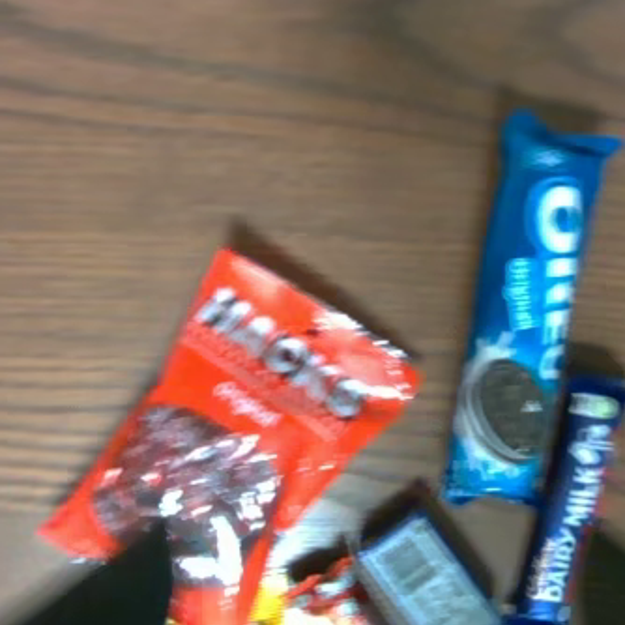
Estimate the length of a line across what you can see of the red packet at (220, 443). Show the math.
Actual size ~ 9.3 cm
Edge pixels: (146, 395), (311, 502)
Size in the image = sqrt((311 - 146)**2 + (502 - 395)**2) = 197 px
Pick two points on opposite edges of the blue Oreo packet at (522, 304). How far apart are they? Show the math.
Actual size ~ 16.9 cm
Edge pixels: (479, 495), (562, 134)
Size in the image = sqrt((562 - 479)**2 + (495 - 134)**2) = 370 px
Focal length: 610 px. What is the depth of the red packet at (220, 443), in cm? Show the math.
Depth = focal length * actual size / size in the image = 610 * 9.3 / 197 = 28.8 cm
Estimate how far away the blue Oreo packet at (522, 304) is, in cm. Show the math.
Depth = focal length * actual size / size in the image = 610 * 16.9 / 370 = 27.9 cm
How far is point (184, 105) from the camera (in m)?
0.298
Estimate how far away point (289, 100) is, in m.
0.301
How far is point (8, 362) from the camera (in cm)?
30.1
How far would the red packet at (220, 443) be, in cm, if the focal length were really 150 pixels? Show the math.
Depth = focal length * actual size / size in the image = 150 * 9.3 / 197 = 7.1 cm
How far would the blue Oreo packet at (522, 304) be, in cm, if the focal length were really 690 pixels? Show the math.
Depth = focal length * actual size / size in the image = 690 * 16.9 / 370 = 31.5 cm
